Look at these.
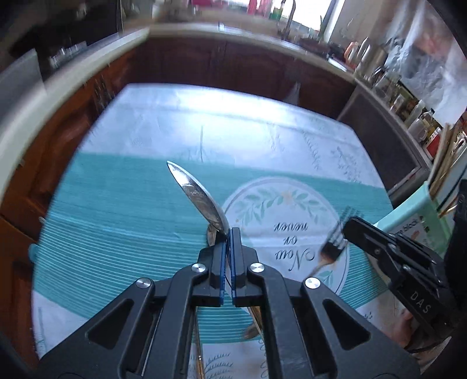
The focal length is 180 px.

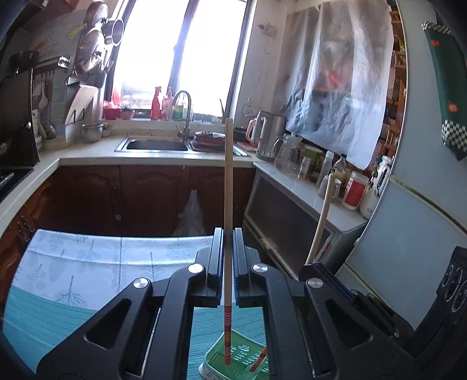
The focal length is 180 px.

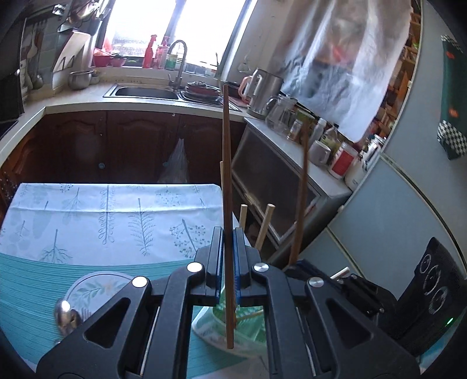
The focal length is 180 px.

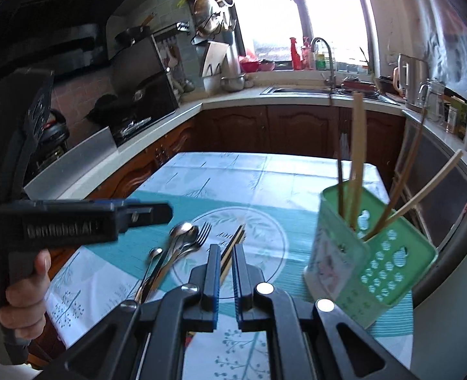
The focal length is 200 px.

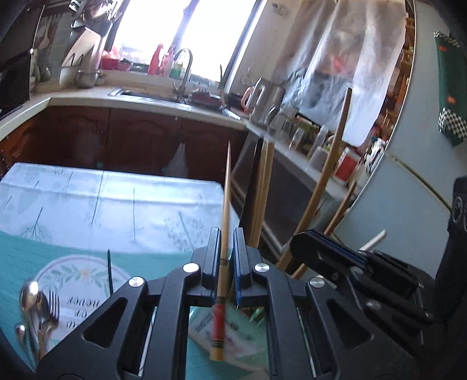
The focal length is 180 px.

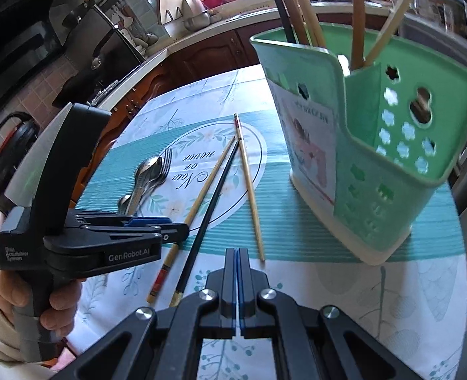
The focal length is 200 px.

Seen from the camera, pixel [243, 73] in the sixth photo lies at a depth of 44.4 centimetres.
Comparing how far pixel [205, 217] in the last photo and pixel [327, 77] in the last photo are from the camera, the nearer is pixel [327, 77] in the last photo.
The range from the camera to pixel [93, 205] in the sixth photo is 35.6 centimetres.
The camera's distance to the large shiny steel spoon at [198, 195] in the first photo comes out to 10.8 centimetres.
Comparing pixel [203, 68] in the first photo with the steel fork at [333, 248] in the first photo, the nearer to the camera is the steel fork at [333, 248] in the first photo.
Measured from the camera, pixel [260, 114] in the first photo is 35.4 centimetres away.
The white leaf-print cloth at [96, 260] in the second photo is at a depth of 32.7 centimetres.
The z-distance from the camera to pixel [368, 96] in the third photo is 58.8 centimetres.
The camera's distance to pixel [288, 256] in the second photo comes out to 72.4 centimetres.
